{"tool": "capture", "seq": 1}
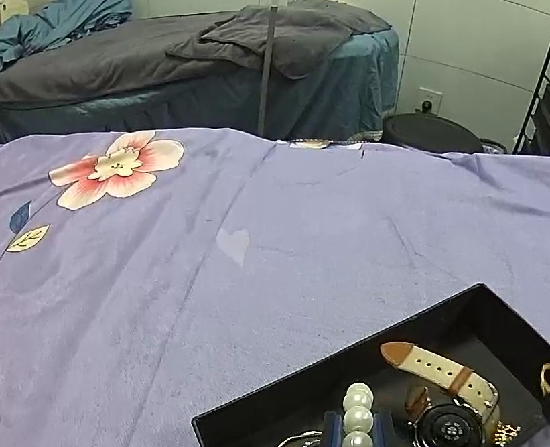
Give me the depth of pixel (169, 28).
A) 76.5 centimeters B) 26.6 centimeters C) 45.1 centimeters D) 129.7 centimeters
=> D) 129.7 centimeters
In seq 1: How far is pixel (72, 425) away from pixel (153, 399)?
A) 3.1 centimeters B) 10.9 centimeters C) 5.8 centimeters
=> C) 5.8 centimeters
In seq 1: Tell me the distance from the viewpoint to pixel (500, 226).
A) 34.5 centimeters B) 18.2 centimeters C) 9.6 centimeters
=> A) 34.5 centimeters
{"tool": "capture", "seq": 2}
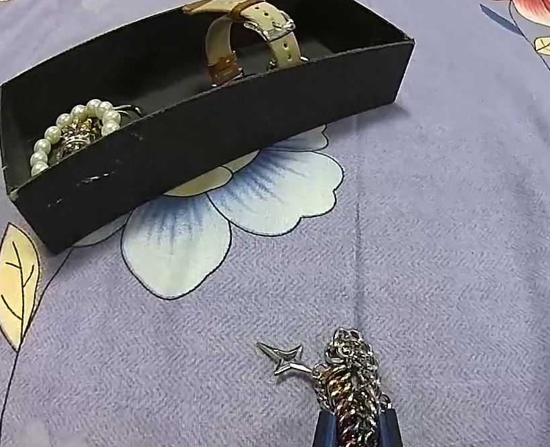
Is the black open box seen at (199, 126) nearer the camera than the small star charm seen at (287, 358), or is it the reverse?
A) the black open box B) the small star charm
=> B) the small star charm
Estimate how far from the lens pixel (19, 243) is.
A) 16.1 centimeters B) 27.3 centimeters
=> A) 16.1 centimeters
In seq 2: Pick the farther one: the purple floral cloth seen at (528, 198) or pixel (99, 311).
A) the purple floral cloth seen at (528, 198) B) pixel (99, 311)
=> A) the purple floral cloth seen at (528, 198)
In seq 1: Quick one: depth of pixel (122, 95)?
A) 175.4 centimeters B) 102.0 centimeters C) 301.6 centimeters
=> B) 102.0 centimeters
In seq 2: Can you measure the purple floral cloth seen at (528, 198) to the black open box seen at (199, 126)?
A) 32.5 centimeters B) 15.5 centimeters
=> B) 15.5 centimeters
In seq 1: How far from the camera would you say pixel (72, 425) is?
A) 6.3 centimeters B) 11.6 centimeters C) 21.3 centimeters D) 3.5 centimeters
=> C) 21.3 centimeters
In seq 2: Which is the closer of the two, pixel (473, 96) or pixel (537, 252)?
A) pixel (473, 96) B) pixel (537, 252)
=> B) pixel (537, 252)
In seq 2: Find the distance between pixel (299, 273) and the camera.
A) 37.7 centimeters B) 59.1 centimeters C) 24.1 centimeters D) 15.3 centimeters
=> D) 15.3 centimeters
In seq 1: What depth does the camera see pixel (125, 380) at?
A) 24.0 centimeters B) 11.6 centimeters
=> A) 24.0 centimeters
